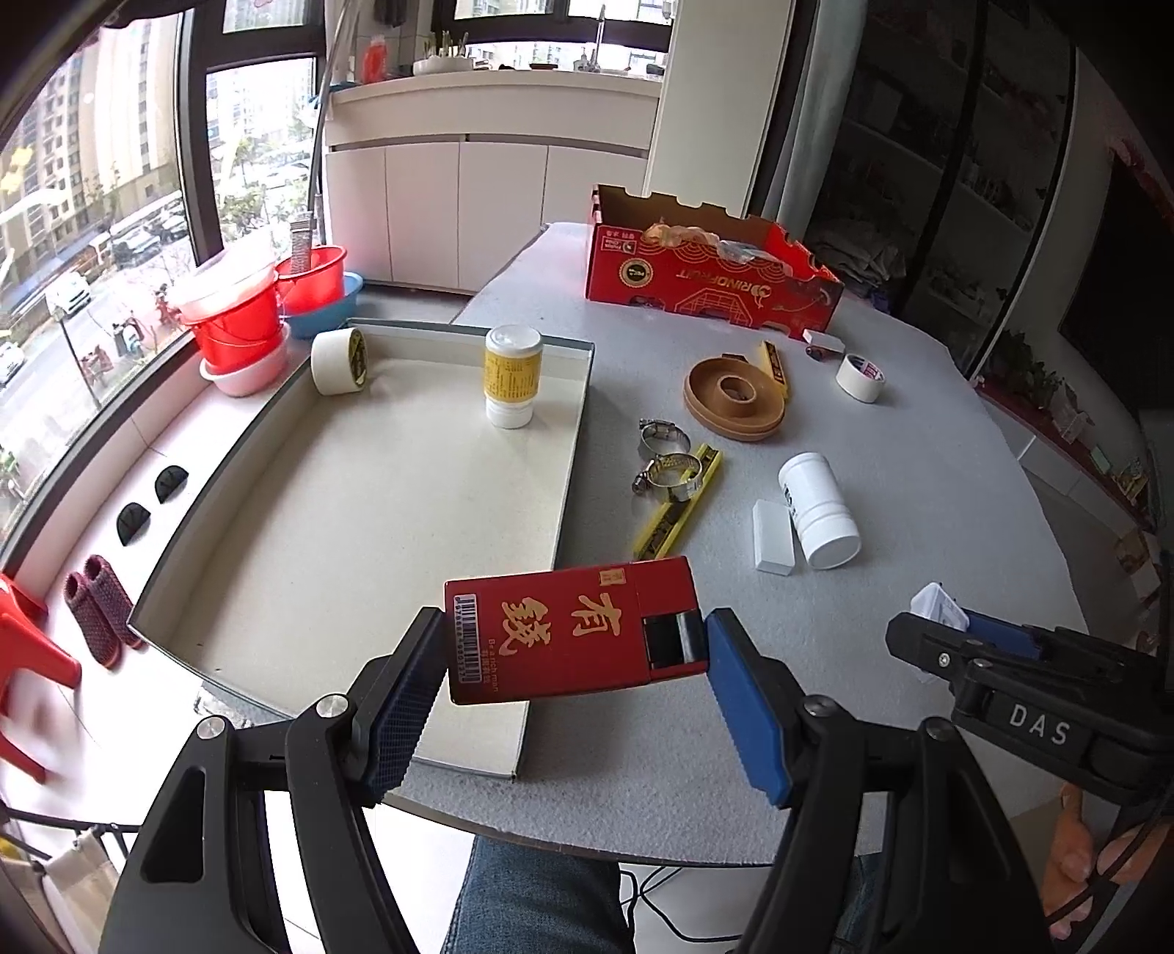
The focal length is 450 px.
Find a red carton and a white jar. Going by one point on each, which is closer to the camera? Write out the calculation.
Red carton: pixel (792, 293), depth ~ 42.2 cm
White jar: pixel (511, 346), depth ~ 24.9 cm
Comparison: 24.9 < 42.2
Answer: white jar
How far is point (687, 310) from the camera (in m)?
0.454
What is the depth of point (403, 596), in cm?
21.0
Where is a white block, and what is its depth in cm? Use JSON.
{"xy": [772, 518], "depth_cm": 26.7}
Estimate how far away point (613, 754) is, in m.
0.178
